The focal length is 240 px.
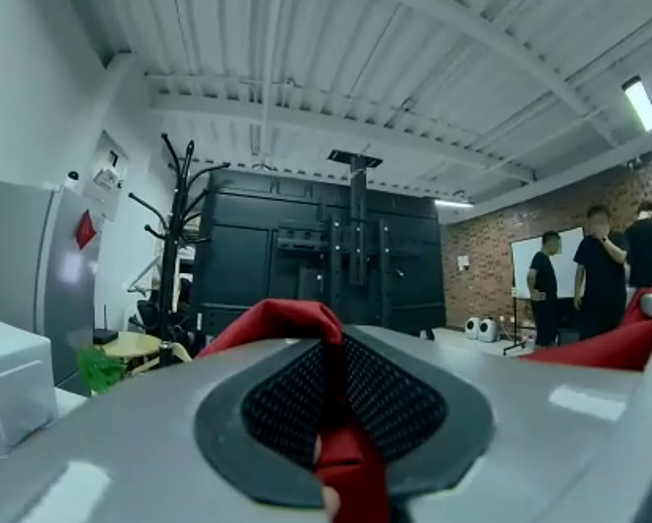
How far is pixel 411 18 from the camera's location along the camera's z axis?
3.242ft

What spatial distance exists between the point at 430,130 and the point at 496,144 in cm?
98.7

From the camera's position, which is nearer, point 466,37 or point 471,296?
point 466,37

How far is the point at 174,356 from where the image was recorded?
757 millimetres

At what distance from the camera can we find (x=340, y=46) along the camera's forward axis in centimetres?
127.3

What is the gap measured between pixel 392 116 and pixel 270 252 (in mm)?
2012

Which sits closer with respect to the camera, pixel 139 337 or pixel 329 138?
pixel 139 337

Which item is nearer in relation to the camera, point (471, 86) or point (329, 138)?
point (471, 86)

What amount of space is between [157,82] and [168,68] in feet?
0.854

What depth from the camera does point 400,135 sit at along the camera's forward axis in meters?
2.279

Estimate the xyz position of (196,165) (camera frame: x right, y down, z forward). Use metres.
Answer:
(-1.916, -1.348, 3.015)

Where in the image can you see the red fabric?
[344,462]

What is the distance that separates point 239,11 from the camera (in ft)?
3.127

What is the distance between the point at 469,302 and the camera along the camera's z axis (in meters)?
4.127

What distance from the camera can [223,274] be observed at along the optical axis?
88.2cm

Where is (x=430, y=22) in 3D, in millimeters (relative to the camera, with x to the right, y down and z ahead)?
(712, -1536, 998)

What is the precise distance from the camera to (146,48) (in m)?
1.087

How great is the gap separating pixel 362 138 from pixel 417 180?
175.4 cm
